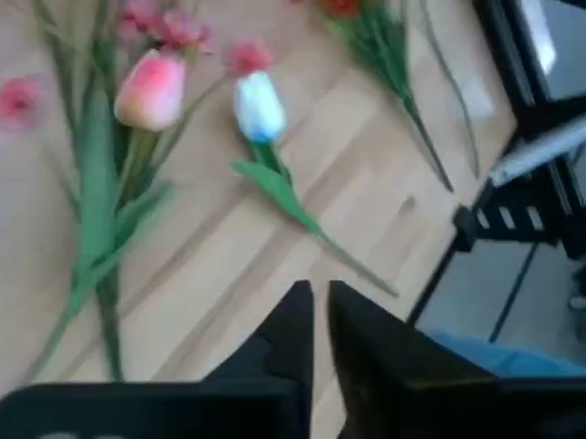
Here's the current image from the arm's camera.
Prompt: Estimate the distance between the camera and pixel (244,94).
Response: 26.3 cm.

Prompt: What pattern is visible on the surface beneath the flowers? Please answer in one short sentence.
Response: The surface has a light brown wood-grain pattern with diagonal streaks.

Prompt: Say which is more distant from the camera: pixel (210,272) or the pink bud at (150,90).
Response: Pixel (210,272).

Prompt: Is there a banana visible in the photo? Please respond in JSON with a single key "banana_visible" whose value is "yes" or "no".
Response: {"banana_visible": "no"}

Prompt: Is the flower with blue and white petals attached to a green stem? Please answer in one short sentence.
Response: Yes, the blue and white flower is attached to a green stem.

